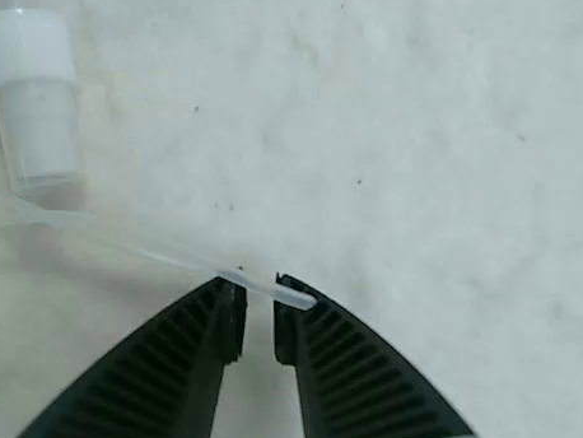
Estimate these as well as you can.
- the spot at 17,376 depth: 15.7 centimeters
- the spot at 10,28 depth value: 15.1 centimeters
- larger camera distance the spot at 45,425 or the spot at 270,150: the spot at 270,150
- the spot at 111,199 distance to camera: 16.8 centimeters
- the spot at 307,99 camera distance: 16.7 centimeters
